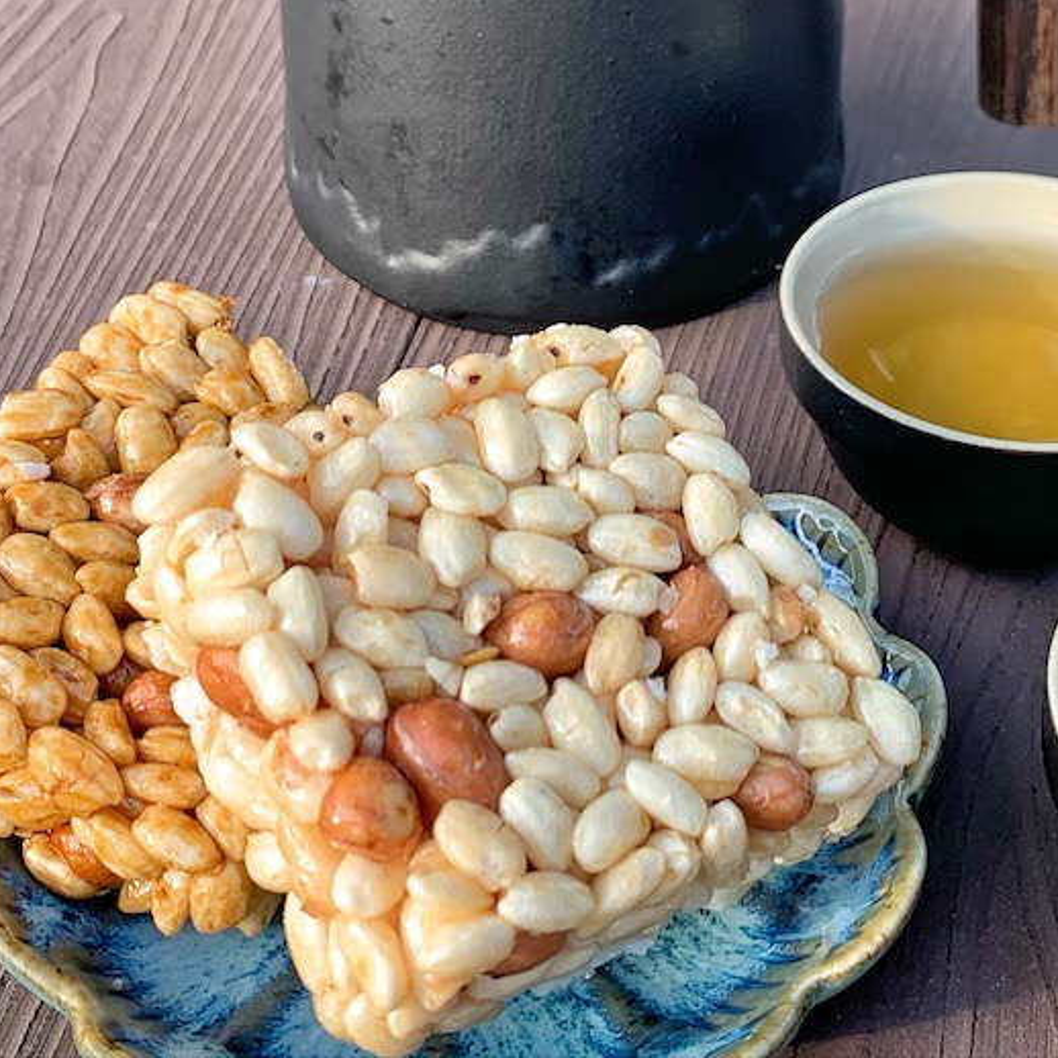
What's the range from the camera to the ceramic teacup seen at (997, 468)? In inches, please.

~17.5 in

